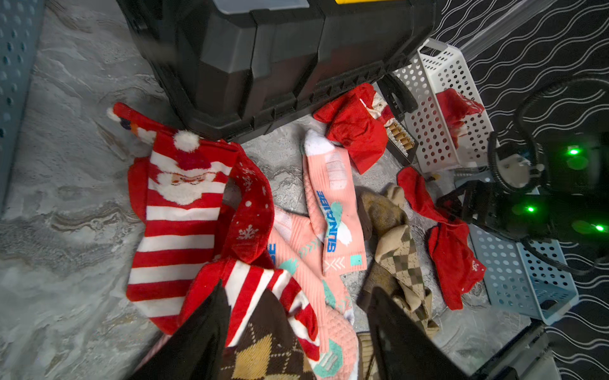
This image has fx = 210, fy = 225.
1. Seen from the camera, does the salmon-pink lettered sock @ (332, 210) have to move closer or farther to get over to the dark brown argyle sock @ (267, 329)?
Closer.
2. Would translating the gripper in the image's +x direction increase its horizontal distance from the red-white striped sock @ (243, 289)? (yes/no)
Yes.
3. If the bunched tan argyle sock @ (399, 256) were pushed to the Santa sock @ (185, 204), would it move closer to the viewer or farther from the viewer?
Closer.
